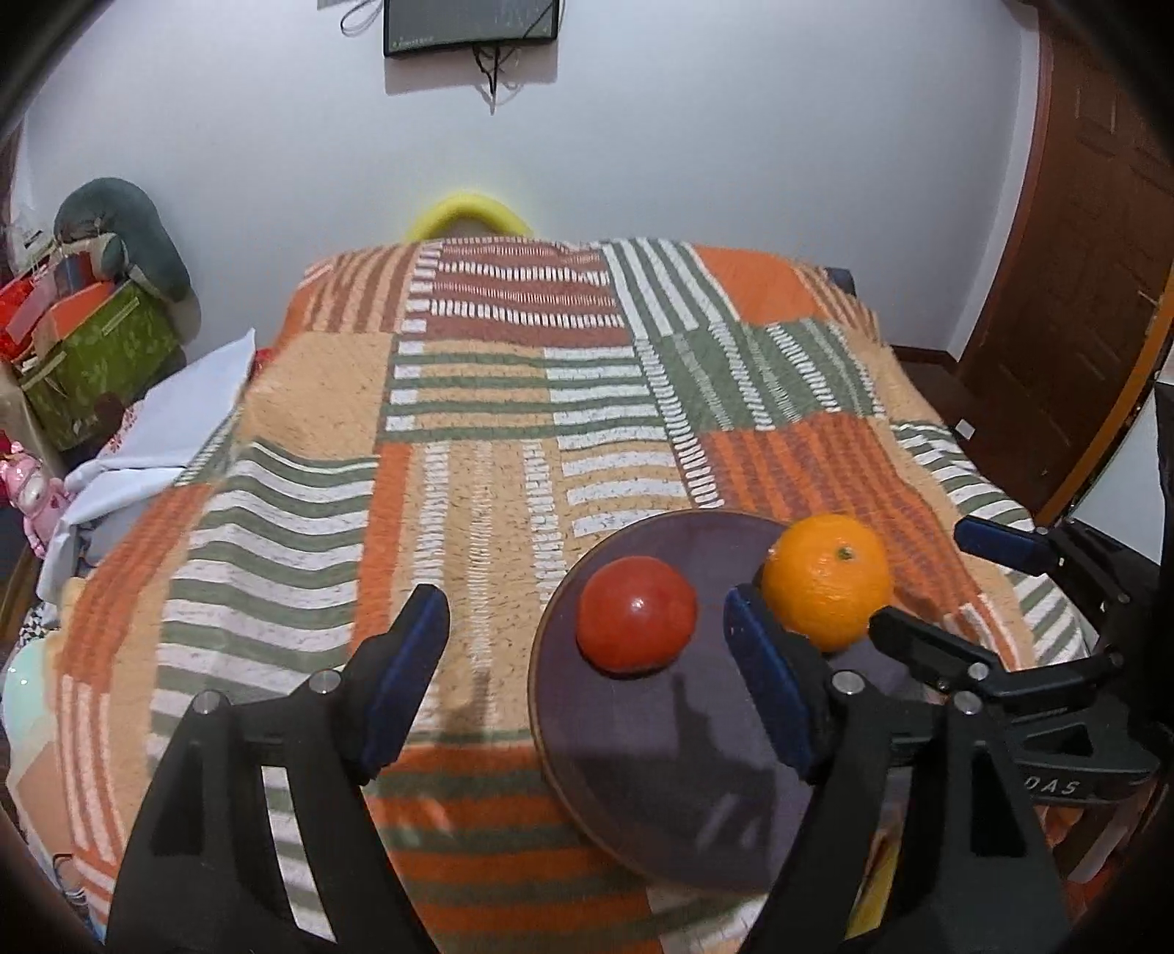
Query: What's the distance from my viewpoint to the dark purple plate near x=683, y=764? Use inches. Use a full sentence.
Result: The dark purple plate near x=683, y=764 sits 6.1 in from the camera.
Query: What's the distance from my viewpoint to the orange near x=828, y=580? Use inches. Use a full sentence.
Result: The orange near x=828, y=580 sits 6.8 in from the camera.
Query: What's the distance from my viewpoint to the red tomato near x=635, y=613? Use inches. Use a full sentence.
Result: The red tomato near x=635, y=613 sits 6.5 in from the camera.
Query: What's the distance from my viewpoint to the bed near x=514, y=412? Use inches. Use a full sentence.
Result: The bed near x=514, y=412 sits 12.4 in from the camera.
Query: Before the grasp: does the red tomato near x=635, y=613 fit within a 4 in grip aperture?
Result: Yes.
